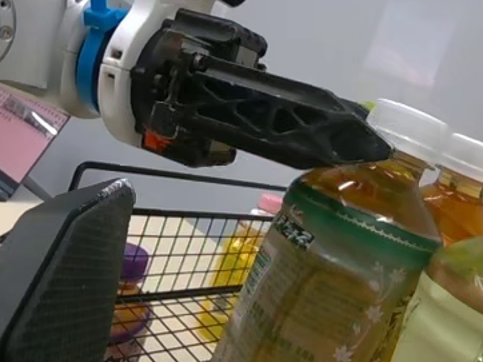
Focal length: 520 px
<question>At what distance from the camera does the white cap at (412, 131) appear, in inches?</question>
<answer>approximately 7 inches</answer>
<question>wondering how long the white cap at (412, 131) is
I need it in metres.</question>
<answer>approximately 0.03 metres</answer>
